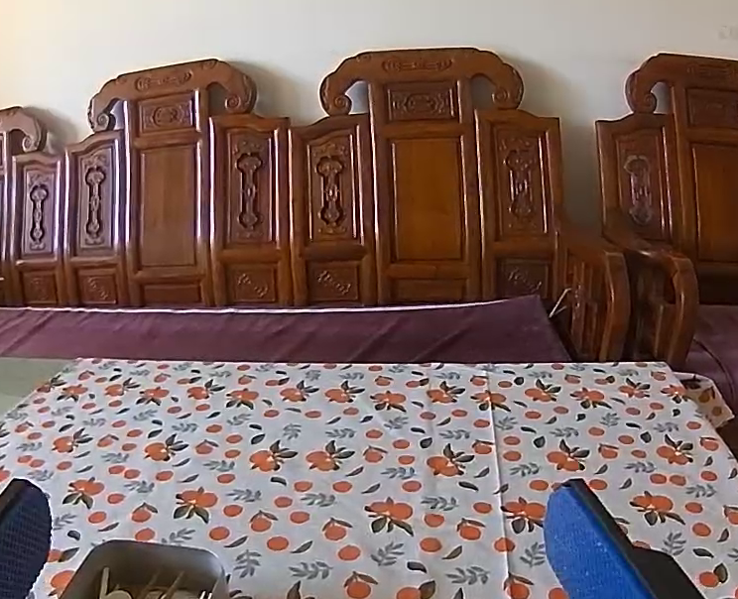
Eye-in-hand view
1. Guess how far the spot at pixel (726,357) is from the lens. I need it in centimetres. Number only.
106.5
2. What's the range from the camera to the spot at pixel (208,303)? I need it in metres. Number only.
1.639
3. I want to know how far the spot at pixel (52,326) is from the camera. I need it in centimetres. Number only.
149.9
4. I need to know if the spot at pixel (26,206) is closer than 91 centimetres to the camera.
No
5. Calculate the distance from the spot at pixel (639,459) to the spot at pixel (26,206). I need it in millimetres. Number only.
1823
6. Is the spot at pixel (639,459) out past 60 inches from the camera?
No
